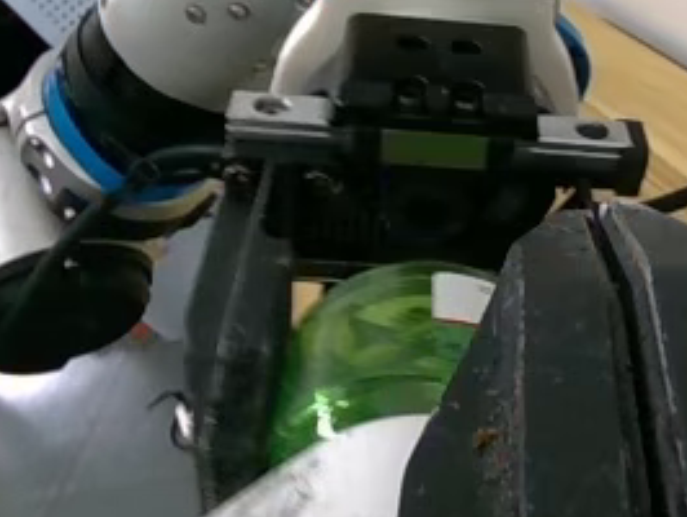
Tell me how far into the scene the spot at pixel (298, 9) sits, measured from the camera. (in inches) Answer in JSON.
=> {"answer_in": 10.4}
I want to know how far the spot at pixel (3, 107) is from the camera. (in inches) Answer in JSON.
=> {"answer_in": 13.8}
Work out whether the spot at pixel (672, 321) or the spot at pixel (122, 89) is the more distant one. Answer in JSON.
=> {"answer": "spot at pixel (122, 89)"}
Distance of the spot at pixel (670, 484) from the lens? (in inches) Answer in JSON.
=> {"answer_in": 2.4}
